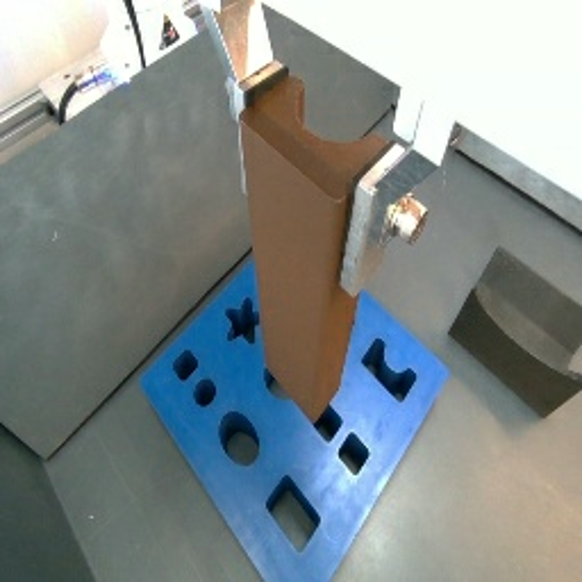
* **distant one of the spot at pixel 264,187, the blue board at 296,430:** blue board at 296,430
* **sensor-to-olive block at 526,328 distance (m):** 0.432
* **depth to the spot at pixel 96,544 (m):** 0.348
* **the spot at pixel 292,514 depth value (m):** 0.353
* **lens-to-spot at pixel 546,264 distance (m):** 0.481
